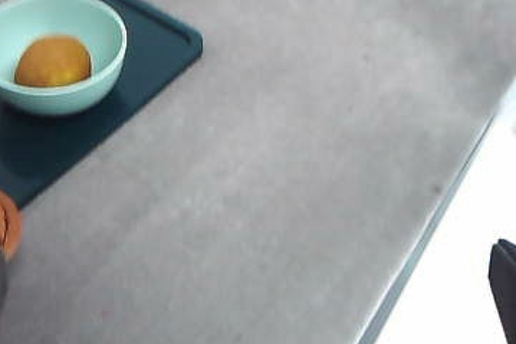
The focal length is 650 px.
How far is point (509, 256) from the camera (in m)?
0.114
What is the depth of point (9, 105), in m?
0.561
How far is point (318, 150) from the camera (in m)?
0.558
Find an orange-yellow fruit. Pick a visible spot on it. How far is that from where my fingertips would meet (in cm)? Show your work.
Where the fingertips would meet: pixel (256, 261), depth ≈ 12.3 cm
Orange-yellow fruit: pixel (55, 61), depth ≈ 53.1 cm
Ahead = object depth − fingertip depth = 53.1 − 12.3 = 40.8 cm
Right of the fingertips ≈ -16.0 cm
Down from the fingertips ≈ -6.5 cm
Total distance = √(ahead² + right² + down²) = √(40.8² + (-16.0)² + (-6.5)²) = 44.3 cm
